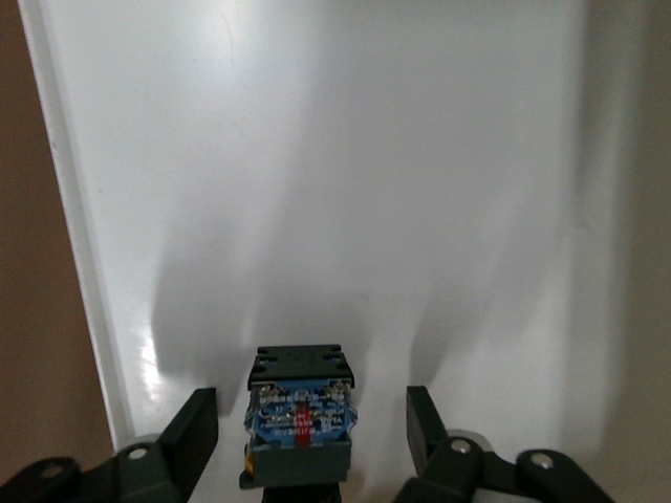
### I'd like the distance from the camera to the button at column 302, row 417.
132 mm

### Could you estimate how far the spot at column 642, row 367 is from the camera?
182 mm

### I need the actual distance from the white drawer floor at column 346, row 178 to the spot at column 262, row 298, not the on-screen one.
57 mm

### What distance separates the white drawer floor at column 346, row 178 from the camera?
154 mm

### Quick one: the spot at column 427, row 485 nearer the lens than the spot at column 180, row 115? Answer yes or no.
yes

